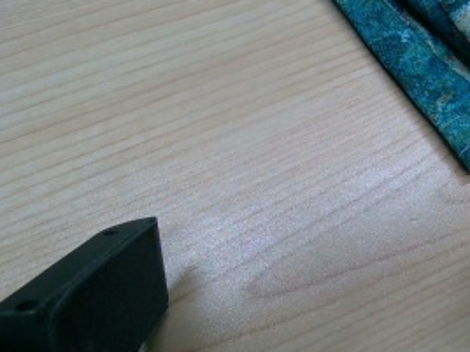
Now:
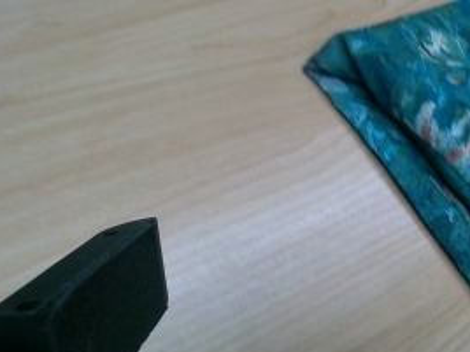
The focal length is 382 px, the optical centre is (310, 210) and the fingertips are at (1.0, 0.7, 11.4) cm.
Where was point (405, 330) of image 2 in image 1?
[330, 167]
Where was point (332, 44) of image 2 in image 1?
out of view
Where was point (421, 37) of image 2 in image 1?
out of view
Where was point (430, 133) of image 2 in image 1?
out of view
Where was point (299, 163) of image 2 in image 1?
out of view
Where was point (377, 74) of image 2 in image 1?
out of view
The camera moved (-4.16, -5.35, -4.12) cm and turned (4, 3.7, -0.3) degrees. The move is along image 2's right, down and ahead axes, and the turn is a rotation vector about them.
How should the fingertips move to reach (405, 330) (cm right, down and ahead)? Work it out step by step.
In image 1: (330, 167)
Lens distortion: small
Corrected for the turn = (330, 167) rotated by (-4, -3.7, 0.3) degrees = (305, 194)
Disparity in y = 194 - 330 = -136 px
Pixels from centre = 194 - 210 = -16 px
Depth = (focal length * move down - pixels from centre * move ahead) / disparity = (382 * (-5.35) - (-16) * (-4.12)) / (-136) = (-2043.7 - 65.92) / (-136) = -2109.62 / (-136) = 15.5 cm
Right of the camera = (x - centre x) * depth / focal length = (405 - 310) * 15.5 / 382 = 3.9 cm
Down from the camera = (y - centre y) * depth / focal length = (330 - 210) * 15.5 / 382 = 4.9 cm
From the fingertips = (right, down, depth) - fingertips = (3.9, 4.9, 15.5) - (1.0, 0.7, 11.4) = (2.9, 4.2, 4.1) cm
Between the fingers? no
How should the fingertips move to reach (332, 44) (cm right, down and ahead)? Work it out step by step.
In image 1: out of view, so can't triangulate
Depth ≈ 21.6 cm
Right of the camera = (x - centre x) * depth / focal length = (332 - 310) * 21.6 / 382 = 1.2 cm
Down from the camera = (y - centre y) * depth / focal length = (44 - 210) * 21.6 / 382 = -9.4 cm
From the fingertips = (right, down, depth) - fingertips = (1.2, -9.4, 21.6) - (1.0, 0.7, 11.4) = (0.2, -10.1, 10.2) cm
Between the fingers? no
